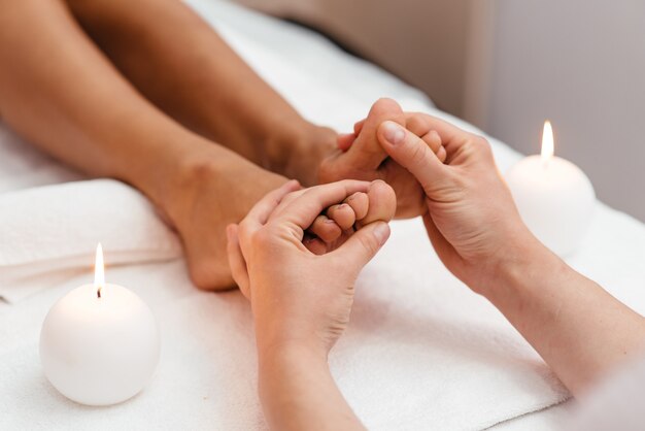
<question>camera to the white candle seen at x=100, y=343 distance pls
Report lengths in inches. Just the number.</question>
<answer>32.8</answer>
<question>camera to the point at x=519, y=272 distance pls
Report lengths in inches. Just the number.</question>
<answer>35.4</answer>
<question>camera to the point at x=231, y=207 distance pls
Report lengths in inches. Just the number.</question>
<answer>38.0</answer>
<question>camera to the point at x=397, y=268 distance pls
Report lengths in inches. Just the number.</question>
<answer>39.9</answer>
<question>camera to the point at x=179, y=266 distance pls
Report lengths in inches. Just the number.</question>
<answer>40.4</answer>
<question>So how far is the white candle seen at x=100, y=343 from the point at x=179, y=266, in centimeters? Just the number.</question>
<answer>20.0</answer>
